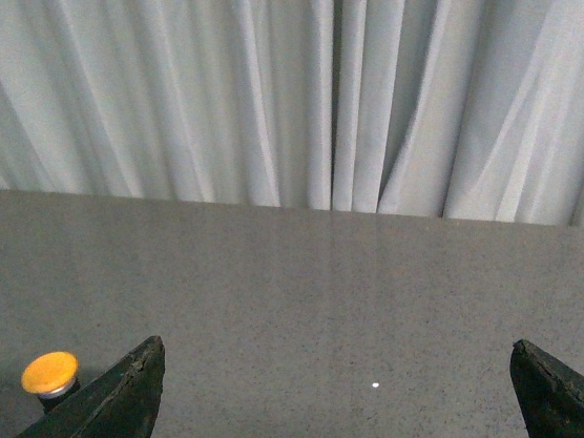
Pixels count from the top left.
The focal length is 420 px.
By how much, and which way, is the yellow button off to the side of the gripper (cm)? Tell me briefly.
Maybe 19.8 centimetres left.

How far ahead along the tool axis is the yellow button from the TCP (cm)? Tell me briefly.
The yellow button: 15.2 centimetres.

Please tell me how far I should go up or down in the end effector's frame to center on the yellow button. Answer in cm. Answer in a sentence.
Move 16.1 centimetres down.

